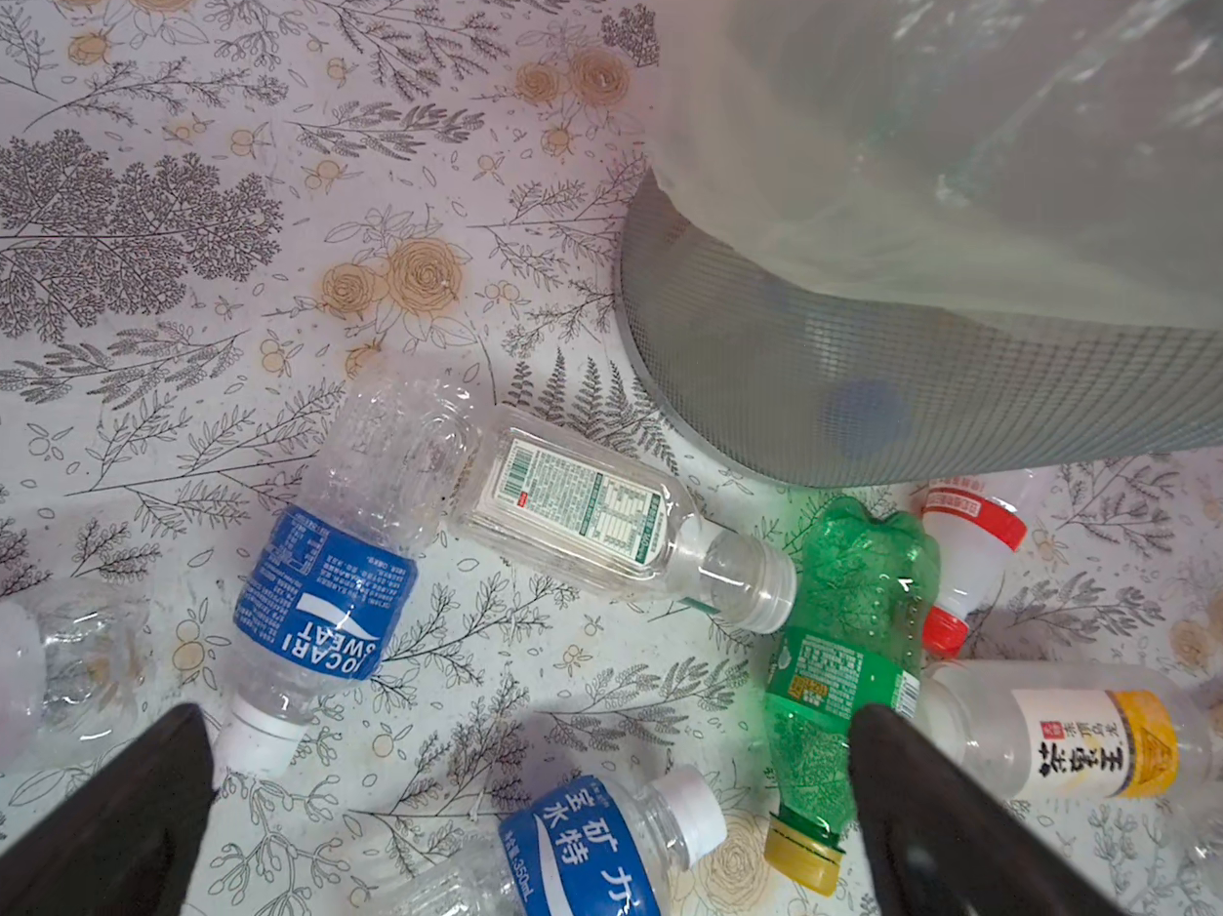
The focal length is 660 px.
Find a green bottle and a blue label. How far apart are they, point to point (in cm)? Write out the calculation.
Green bottle: at (846, 663), depth ~ 29.4 cm
Blue label: at (325, 594), depth ~ 25.1 cm
Difference across the image ~ 22.4 cm
Depth difference = 29.4 - 25.1 = 4.3 cm
Total distance = sqrt(difference across the image**2 + depth difference**2) = sqrt(22.4**2 + 4.3**2) = 22.8 cm
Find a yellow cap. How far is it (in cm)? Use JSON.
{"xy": [800, 858], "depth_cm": 28.3}
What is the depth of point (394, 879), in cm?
28.5
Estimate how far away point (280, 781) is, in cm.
28.7
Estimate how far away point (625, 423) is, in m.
0.363
